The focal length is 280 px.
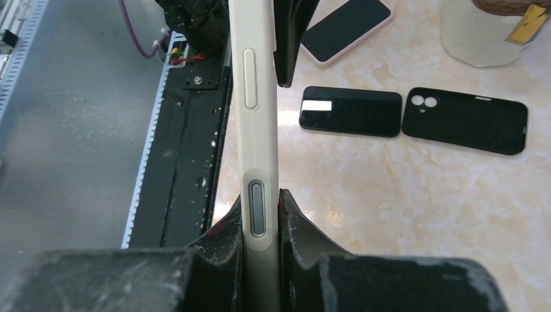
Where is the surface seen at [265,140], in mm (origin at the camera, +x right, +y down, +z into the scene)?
(-3, -5, 83)

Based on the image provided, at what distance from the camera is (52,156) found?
507 mm

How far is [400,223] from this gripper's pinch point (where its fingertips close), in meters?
0.287

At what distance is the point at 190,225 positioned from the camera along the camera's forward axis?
42.3cm

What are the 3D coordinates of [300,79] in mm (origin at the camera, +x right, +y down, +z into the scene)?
(41, -129, 463)

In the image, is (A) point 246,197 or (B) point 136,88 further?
(B) point 136,88

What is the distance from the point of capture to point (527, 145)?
368 millimetres

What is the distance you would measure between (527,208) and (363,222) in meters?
0.201

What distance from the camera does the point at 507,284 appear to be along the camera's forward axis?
32.9 centimetres

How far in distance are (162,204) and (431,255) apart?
0.388m

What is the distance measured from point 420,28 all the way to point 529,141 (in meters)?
0.229

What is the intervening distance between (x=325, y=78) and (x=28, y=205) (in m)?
0.556

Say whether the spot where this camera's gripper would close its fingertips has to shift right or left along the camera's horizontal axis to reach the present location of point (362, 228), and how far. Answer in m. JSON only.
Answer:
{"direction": "right", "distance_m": 0.121}

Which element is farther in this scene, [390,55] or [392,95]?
[390,55]

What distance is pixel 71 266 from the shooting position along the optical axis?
34mm

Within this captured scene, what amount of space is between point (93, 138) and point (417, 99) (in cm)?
54.8

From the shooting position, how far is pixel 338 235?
381 mm

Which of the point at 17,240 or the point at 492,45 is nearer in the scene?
the point at 492,45

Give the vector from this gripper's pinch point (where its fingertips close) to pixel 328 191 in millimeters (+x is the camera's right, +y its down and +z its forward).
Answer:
(79, 27, 253)

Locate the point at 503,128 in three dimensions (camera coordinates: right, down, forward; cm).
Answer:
(30.8, -4.0, 37.5)

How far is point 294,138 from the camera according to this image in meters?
0.435

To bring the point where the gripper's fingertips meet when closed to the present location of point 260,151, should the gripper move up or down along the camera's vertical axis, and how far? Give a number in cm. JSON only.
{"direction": "up", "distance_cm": 2.2}

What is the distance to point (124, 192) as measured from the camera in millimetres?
458

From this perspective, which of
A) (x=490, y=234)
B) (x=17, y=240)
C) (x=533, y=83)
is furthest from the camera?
(x=17, y=240)

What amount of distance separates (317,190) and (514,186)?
0.252 meters

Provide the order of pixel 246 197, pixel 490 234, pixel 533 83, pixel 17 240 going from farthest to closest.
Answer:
1. pixel 17 240
2. pixel 533 83
3. pixel 490 234
4. pixel 246 197

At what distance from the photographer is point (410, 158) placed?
39.3 cm
